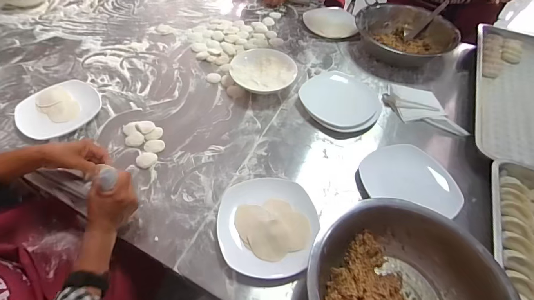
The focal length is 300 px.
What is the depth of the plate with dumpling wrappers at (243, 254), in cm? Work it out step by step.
Edges: (216, 228), (320, 228)
Physical span ≈ 19.3 cm
Apparent span = 320 - 216 = 104 px
Distance from the camera = focal length × physical span / apparent span = 300 × 19.3 / 104 = 55.7 cm
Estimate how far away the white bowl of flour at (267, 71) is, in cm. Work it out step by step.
Edges: (228, 71), (298, 71)
Physical span ≈ 18.7 cm
Apparent span = 298 - 228 = 70 px
Distance from the camera = focal length × physical span / apparent span = 300 × 18.7 / 70 = 80.1 cm
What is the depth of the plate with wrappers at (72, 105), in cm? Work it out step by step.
Edges: (16, 128), (99, 92)
Physical span ≈ 22.1 cm
Apparent span = √((99 - 16)² + (128 - 92)²) = 90 px
Distance from the camera = focal length × physical span / apparent span = 300 × 22.1 / 90 = 73.7 cm
